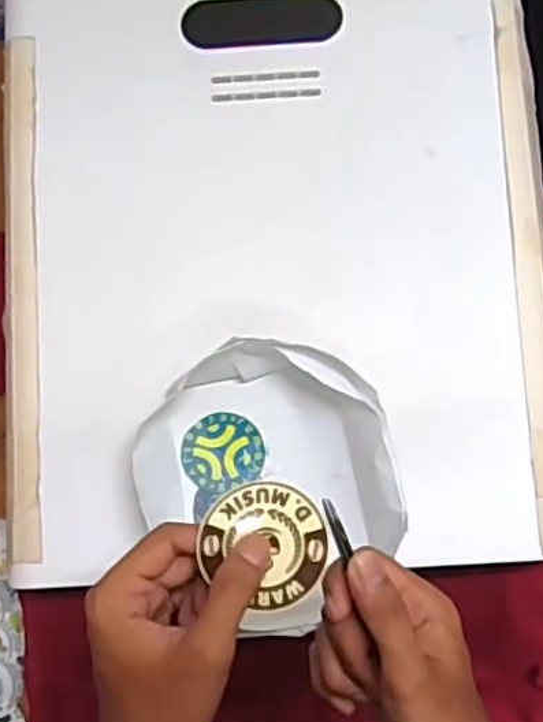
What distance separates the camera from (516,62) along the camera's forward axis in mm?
631

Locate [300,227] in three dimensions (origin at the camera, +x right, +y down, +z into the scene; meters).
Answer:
(0.021, -0.097, 0.601)

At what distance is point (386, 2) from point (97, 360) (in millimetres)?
352

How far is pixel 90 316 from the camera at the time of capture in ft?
1.898

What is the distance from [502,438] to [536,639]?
0.630 feet

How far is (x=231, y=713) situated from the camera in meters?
0.694

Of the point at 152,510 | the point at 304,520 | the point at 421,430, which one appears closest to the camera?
the point at 304,520

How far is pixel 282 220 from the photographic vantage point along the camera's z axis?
0.603 meters

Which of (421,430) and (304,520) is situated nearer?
(304,520)

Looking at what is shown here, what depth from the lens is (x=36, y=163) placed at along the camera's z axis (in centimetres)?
61.5

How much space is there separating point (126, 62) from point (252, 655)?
51.7 cm

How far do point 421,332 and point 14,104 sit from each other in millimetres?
358

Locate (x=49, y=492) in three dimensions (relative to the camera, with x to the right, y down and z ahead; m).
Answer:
(-0.156, 0.093, 0.548)

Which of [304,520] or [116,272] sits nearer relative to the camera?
[304,520]

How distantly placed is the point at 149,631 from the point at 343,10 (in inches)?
19.53

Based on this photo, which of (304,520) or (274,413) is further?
(274,413)

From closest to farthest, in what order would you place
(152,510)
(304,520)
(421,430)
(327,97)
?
(304,520) < (152,510) < (421,430) < (327,97)

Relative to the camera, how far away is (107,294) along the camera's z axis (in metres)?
0.582

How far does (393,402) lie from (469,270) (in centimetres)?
11.0

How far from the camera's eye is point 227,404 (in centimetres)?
56.1

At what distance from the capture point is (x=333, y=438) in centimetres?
54.1

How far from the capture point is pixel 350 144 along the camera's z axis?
2.011 feet

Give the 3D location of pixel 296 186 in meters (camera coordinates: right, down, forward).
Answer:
(0.018, -0.128, 0.609)
